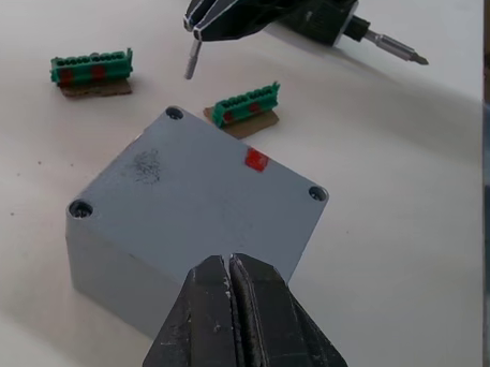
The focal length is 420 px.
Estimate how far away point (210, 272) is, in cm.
8.1
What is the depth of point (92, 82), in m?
0.25
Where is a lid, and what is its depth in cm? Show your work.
Position in the image: (204, 194)
Opposite edges: (114, 159), (297, 263)
Apparent span = sqrt((297 - 114)^2 + (263 - 159)^2) = 210 px
True span ≈ 7.5 cm
Depth = focal length * true span / apparent span = 420 * 7.5 / 210 = 15.0 cm
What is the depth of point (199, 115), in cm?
25.9
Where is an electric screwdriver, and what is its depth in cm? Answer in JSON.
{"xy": [389, 46], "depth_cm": 32.3}
